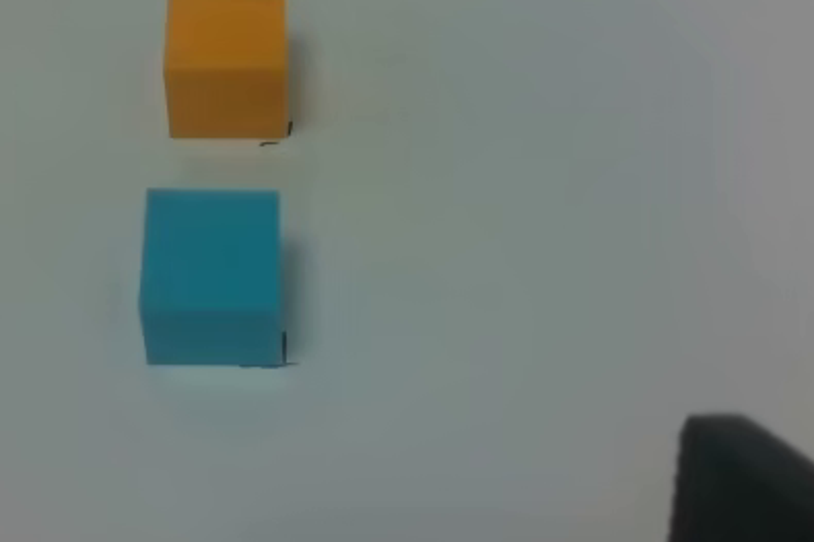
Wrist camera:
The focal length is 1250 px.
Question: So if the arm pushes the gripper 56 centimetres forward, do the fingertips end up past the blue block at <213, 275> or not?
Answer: yes

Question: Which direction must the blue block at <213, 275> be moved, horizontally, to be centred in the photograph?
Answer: right

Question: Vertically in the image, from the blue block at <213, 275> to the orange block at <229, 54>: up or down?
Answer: up

